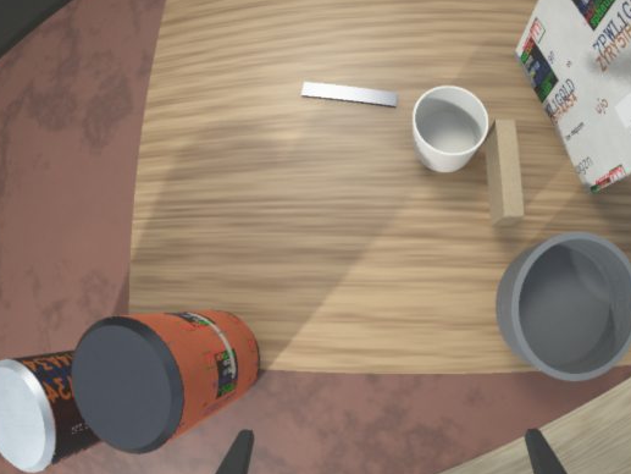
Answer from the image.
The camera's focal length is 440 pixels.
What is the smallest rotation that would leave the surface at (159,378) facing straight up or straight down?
approximately 0 deg
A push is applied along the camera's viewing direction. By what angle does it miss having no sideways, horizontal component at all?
approximately 13 deg
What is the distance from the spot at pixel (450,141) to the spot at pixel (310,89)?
approximately 11cm
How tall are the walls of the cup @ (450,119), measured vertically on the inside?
approximately 3cm
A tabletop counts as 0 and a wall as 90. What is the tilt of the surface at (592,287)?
approximately 0 deg
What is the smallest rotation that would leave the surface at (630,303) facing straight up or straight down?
approximately 88 deg
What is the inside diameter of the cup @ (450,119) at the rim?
approximately 4cm
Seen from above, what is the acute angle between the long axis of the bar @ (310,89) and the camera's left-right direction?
approximately 11 deg
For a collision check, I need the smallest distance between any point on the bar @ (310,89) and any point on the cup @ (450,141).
approximately 2cm
